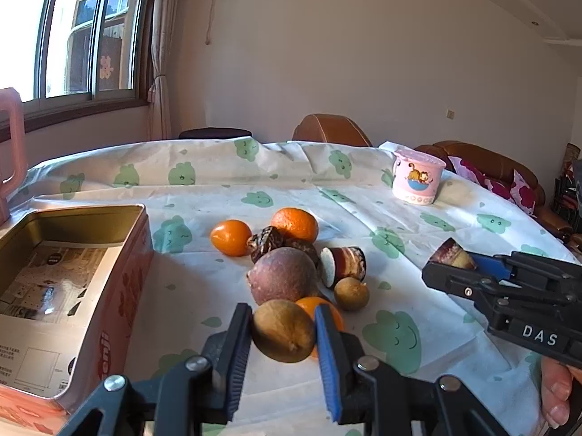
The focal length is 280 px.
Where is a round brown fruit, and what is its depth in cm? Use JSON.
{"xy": [281, 331], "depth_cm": 10.3}
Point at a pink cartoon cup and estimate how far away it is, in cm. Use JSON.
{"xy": [418, 171], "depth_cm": 42.7}
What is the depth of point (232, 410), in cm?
6.9
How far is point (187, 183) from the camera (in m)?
0.41
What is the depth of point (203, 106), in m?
2.30
